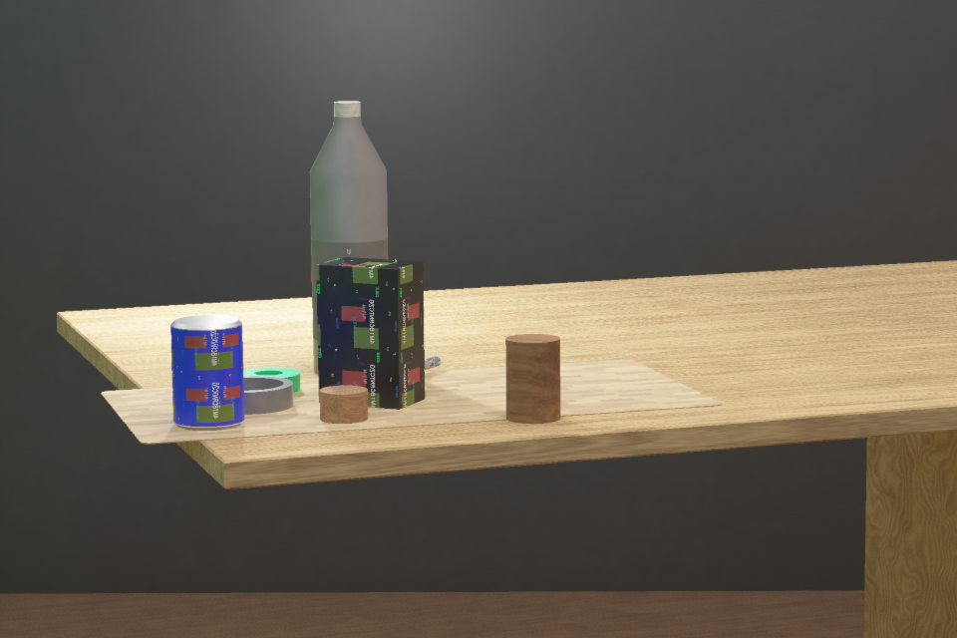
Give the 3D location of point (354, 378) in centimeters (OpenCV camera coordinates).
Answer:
(-13.3, 6.4, 273.4)

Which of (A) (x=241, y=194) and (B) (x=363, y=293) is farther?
(A) (x=241, y=194)

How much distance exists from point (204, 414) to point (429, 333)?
648mm

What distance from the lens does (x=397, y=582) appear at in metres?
5.18

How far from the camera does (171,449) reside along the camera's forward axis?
5145mm

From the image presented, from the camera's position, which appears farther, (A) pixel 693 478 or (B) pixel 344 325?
(A) pixel 693 478

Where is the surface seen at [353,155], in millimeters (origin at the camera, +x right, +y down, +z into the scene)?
(-141, -185, 2879)

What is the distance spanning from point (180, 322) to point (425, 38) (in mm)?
2460

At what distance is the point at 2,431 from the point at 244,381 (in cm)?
247.4

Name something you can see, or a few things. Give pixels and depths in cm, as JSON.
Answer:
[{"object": "box", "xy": [372, 328], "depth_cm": 271.6}, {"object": "cylinder", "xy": [532, 378], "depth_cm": 262.9}]

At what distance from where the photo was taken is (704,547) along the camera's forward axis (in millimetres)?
5158

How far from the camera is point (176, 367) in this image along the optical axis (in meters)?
2.62

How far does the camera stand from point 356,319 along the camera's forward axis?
2.72m

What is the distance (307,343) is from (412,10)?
195.7cm

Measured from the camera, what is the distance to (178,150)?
5048 mm

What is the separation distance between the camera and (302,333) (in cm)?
322.2

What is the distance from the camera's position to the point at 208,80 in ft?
16.49
